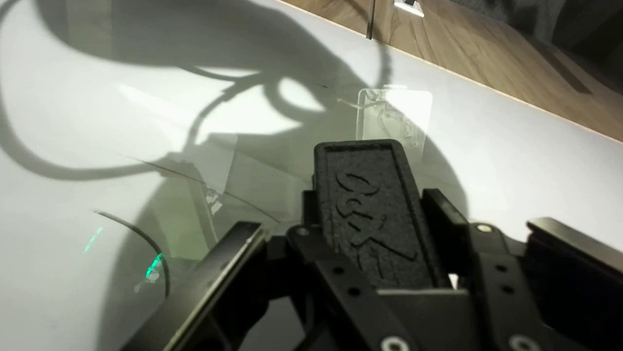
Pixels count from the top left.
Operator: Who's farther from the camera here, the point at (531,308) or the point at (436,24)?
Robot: the point at (436,24)
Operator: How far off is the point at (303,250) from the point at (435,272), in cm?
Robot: 5.5 centimetres
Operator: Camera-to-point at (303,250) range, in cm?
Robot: 10.9 centimetres
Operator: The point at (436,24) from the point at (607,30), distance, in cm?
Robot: 87.9 centimetres
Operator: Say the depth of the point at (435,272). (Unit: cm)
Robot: 13.3 centimetres
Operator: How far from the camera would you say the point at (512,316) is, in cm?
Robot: 7.7 centimetres
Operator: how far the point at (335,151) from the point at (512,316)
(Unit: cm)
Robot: 11.8 centimetres
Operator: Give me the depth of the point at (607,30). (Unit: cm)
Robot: 128.3 centimetres
